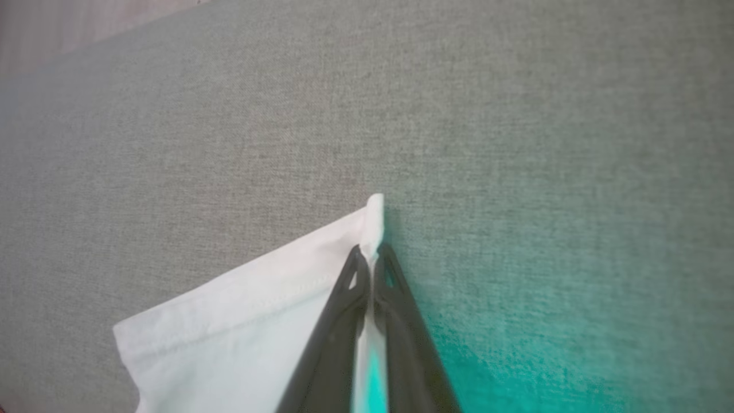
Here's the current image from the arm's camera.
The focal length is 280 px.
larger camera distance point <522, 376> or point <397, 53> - point <397, 53>
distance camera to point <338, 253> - 10 cm
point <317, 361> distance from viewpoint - 6 cm
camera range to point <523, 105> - 9 cm
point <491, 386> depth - 9 cm
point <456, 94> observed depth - 10 cm
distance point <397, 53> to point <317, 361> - 11 cm
